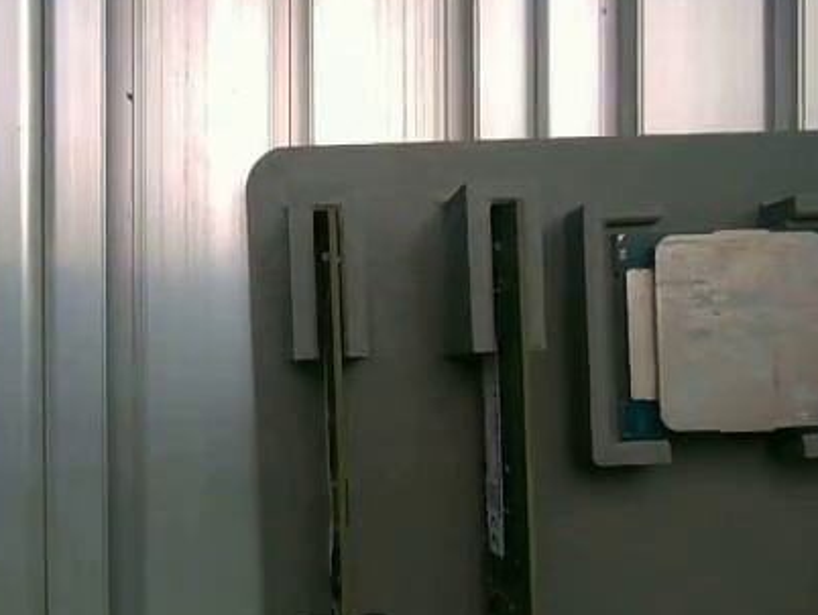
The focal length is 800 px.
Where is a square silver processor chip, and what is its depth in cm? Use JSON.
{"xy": [751, 302], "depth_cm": 17.1}
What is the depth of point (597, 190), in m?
0.184
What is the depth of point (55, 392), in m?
0.194
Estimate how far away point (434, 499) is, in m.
0.183
